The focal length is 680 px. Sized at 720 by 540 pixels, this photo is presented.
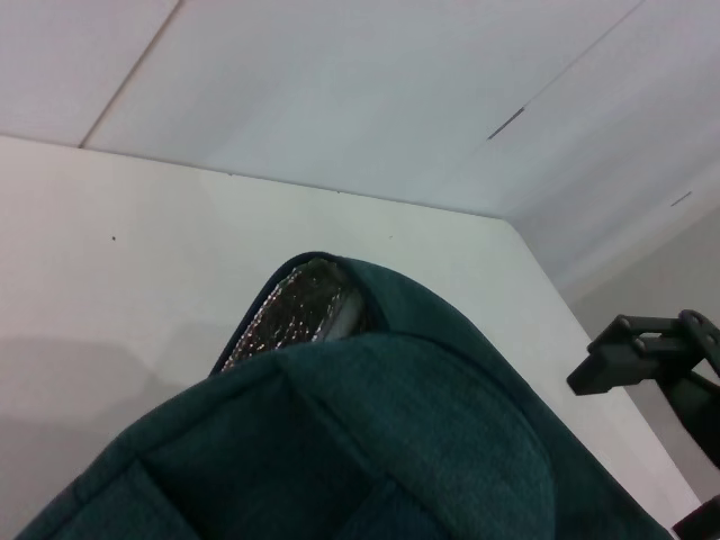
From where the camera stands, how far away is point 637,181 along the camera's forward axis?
1.050m

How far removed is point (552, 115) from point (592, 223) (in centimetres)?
48.8

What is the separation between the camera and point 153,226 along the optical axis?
0.428 m

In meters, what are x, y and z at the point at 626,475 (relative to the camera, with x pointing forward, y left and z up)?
(0.694, -0.274, -0.203)

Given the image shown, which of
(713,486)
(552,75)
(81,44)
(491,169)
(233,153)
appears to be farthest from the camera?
(713,486)

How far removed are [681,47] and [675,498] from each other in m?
0.474

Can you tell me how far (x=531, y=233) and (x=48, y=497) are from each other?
0.852m

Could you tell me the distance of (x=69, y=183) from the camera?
1.311ft

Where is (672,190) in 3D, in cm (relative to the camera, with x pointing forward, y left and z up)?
(120.1, -55.4, 14.4)

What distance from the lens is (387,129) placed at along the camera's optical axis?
571mm

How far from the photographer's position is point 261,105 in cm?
46.6

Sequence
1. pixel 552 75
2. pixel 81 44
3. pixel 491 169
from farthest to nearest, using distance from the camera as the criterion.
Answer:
1. pixel 491 169
2. pixel 552 75
3. pixel 81 44

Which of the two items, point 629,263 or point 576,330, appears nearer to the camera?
point 576,330

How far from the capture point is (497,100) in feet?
2.025

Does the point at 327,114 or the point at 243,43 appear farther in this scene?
the point at 327,114

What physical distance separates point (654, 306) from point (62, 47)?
5.243 feet

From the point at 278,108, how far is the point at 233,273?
120 millimetres

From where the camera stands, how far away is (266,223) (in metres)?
0.515

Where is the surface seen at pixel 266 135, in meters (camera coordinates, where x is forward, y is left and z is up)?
(0.498, 0.063, 0.100)

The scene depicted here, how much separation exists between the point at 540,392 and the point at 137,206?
0.433 m

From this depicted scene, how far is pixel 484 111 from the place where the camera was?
622 millimetres

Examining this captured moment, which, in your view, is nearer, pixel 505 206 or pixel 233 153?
pixel 233 153

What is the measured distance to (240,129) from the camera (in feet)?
1.570
